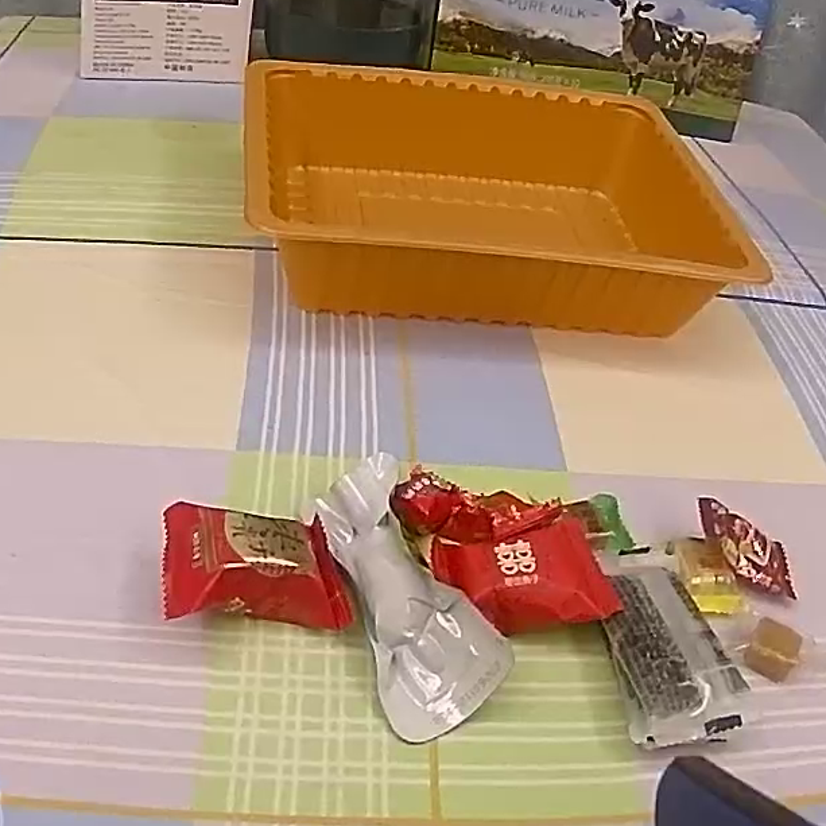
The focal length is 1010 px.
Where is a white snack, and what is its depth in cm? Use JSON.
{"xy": [439, 655], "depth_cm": 33.7}
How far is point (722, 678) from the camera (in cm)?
33.6
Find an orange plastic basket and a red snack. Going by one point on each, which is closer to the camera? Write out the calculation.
Orange plastic basket: at (410, 193), depth ≈ 61.0 cm
Red snack: at (245, 563), depth ≈ 34.1 cm
Depths: 34.1 < 61.0
Closer: red snack
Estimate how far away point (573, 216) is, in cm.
61.3
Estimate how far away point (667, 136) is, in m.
0.58
